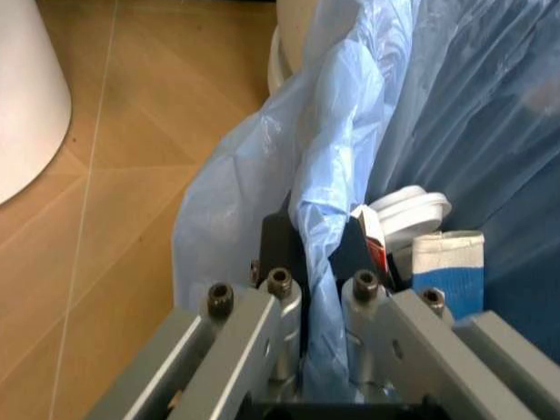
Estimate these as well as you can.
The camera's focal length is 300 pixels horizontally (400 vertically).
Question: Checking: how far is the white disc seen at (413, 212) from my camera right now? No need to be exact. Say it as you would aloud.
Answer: twenty-one centimetres

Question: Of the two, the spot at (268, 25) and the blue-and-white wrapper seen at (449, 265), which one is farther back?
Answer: the spot at (268, 25)

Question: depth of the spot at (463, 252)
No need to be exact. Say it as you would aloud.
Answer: twenty-one centimetres

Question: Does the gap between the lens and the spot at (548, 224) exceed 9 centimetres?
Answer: yes

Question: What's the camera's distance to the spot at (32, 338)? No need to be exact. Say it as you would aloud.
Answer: forty-one centimetres

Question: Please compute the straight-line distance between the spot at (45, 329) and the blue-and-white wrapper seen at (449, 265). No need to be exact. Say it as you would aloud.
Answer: fifty centimetres

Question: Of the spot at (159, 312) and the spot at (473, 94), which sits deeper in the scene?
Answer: the spot at (159, 312)

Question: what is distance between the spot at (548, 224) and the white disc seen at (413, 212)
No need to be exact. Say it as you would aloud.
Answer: eight centimetres

